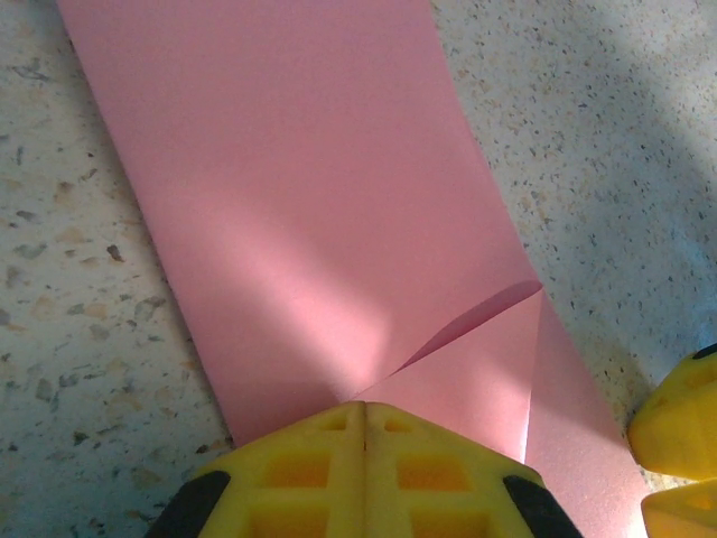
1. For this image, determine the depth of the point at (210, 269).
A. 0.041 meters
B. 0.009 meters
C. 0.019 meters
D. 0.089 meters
D
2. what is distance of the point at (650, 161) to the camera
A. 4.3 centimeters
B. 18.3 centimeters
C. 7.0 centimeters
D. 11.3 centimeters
B
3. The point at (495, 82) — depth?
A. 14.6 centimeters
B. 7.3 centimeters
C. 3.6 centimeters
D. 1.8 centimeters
A
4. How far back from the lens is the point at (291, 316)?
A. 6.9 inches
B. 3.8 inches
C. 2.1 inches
B
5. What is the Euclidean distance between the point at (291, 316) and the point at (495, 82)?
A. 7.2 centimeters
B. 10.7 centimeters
B
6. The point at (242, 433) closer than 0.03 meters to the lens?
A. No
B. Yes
A
